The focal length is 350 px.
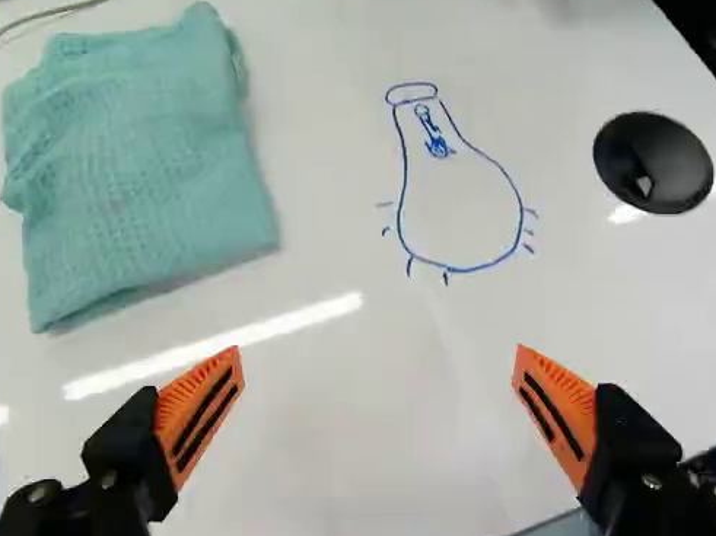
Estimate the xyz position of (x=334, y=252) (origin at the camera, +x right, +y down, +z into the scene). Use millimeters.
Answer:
(-16, -11, 252)

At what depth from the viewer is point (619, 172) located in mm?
254

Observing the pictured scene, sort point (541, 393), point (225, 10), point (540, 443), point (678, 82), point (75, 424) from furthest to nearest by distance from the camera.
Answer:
point (225, 10), point (678, 82), point (75, 424), point (540, 443), point (541, 393)

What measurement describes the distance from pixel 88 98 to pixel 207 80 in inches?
3.56

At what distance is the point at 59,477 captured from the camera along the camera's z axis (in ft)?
0.71

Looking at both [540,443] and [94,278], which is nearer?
[540,443]

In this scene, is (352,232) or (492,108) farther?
(492,108)

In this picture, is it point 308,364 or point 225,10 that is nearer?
point 308,364

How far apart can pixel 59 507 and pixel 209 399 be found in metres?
0.06

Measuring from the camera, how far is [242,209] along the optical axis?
25.9 cm

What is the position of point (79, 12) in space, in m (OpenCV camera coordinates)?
(-0.265, -0.244, 0.341)

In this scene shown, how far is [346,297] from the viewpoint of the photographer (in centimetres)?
24.1

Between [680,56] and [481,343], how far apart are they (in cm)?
30.7

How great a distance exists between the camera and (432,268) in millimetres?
243

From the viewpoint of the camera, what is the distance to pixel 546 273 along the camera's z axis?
0.24 metres

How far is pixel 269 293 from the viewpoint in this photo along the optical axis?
245mm

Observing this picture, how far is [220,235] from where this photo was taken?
251 mm

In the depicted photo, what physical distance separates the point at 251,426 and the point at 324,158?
19.8 cm

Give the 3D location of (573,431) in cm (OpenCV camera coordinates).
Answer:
(7.8, 5.9, 12.0)

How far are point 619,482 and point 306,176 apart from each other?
0.25 m

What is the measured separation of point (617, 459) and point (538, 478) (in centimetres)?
12.5

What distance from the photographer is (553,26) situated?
0.989 feet

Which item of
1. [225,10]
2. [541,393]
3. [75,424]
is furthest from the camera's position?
[225,10]
